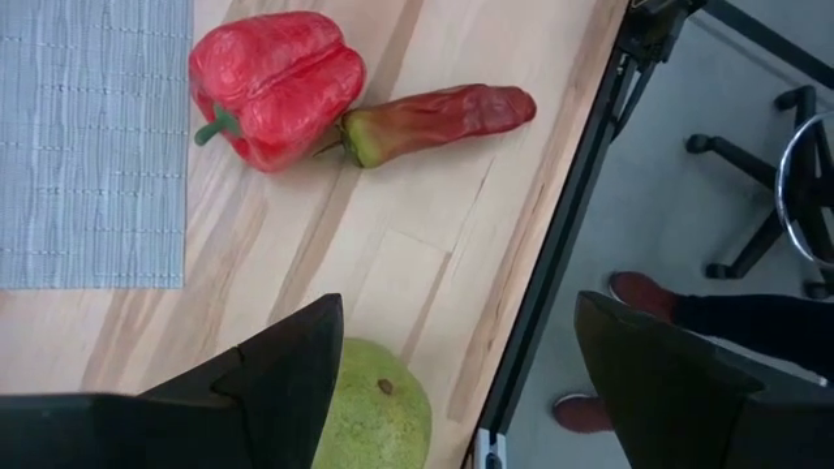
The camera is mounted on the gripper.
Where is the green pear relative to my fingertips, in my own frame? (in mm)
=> Left 31 mm, down 85 mm, forward 58 mm
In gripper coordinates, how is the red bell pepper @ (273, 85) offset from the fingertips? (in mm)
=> Left 80 mm, up 56 mm, forward 112 mm
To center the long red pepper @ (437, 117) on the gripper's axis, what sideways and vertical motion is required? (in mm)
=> Left 2 mm, up 38 mm
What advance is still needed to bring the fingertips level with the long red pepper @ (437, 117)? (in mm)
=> 151 mm
